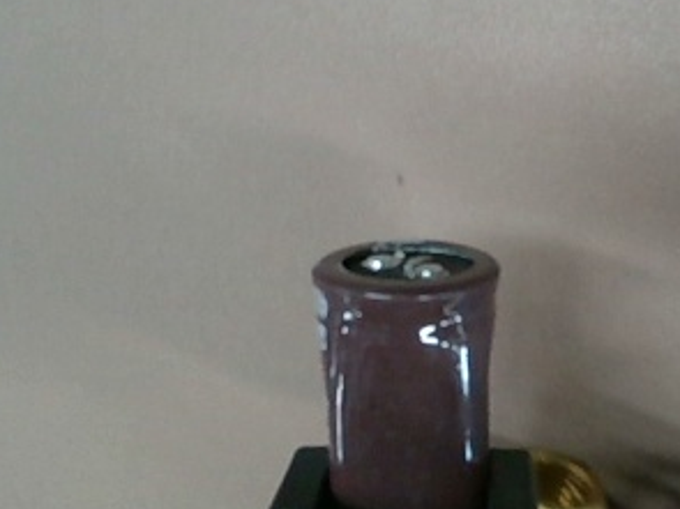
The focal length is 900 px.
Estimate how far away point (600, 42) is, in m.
0.190
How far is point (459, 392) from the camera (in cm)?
13.8
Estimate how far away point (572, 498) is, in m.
0.191
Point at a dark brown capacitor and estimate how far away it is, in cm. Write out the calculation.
Position in the image: (406, 367)
Endpoints: (328, 446), (487, 446)
Apparent span = 487 - 328 = 159 px
Actual span ≈ 2.5 cm
Depth = focal length · actual span / apparent span = 900 · 2.5 / 159 = 14.2 cm
